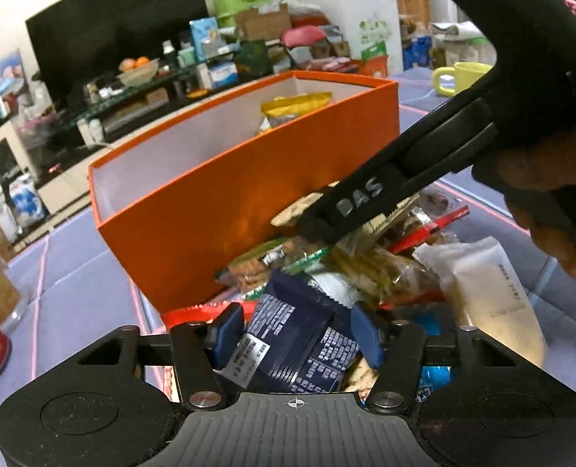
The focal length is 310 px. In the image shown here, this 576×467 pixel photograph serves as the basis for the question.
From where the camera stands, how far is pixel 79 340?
0.21 meters

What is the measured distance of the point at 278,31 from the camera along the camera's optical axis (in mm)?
1527

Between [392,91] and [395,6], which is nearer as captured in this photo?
[392,91]

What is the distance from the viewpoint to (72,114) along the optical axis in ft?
3.97

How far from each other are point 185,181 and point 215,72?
4.865ft

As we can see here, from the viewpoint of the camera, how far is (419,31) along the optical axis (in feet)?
6.62

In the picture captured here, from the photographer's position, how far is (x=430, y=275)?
159 millimetres

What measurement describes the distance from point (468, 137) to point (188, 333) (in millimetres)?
113

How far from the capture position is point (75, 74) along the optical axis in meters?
1.22

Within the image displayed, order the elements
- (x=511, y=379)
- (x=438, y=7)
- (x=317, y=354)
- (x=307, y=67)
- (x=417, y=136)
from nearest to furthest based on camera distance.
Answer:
(x=511, y=379)
(x=417, y=136)
(x=317, y=354)
(x=307, y=67)
(x=438, y=7)

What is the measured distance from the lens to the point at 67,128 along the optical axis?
1.19m

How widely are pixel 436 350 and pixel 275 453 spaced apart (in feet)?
0.20

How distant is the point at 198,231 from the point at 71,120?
1.52m

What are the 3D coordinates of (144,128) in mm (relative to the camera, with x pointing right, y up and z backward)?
(-685, 502, -1306)

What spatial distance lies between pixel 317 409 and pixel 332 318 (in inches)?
2.93

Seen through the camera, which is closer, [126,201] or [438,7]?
[126,201]

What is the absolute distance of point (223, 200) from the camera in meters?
0.21

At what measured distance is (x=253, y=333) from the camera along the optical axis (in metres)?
0.13

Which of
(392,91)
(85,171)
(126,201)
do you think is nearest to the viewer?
(392,91)

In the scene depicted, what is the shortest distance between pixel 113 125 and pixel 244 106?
4.249 ft

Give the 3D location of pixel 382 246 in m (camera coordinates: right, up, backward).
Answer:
(0.056, -0.007, -0.180)

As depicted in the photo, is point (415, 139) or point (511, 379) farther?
point (415, 139)

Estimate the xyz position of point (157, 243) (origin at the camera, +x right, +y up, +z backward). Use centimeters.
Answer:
(-8.6, -0.6, -19.0)
